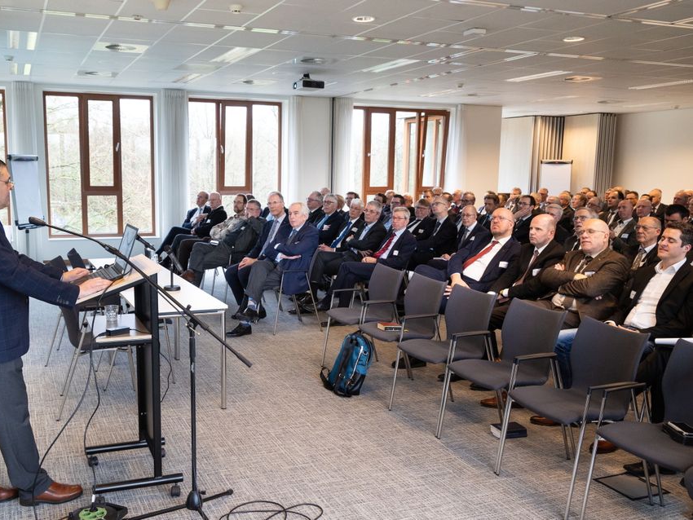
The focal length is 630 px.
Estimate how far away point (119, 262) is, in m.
3.15
